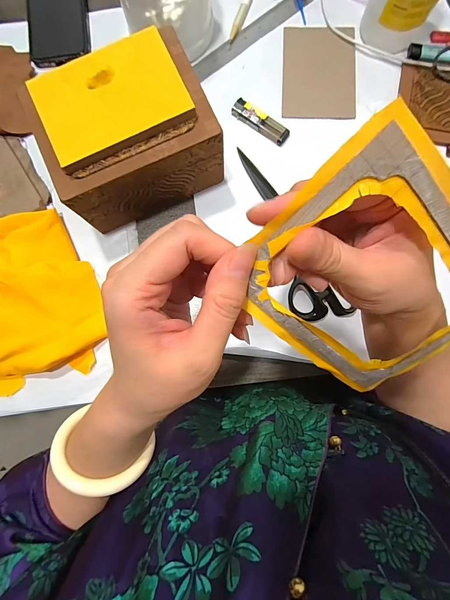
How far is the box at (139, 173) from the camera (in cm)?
33.9
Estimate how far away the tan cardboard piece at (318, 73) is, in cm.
40.1
